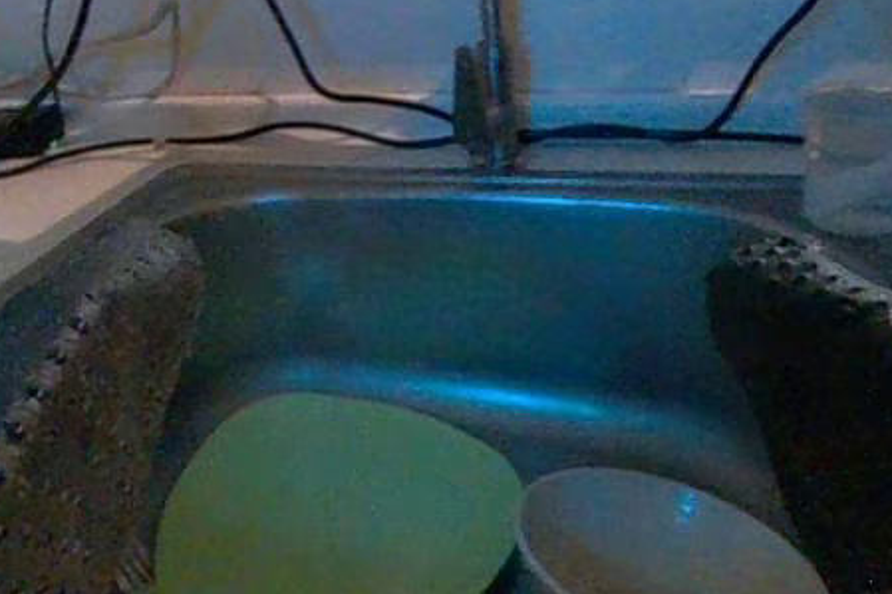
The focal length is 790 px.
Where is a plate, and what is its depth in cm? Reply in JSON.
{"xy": [334, 527], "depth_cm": 48.0}
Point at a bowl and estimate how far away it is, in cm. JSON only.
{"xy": [672, 567], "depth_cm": 41.6}
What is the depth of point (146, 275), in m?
0.09
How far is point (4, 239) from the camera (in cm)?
53.8
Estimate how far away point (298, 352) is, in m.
0.60
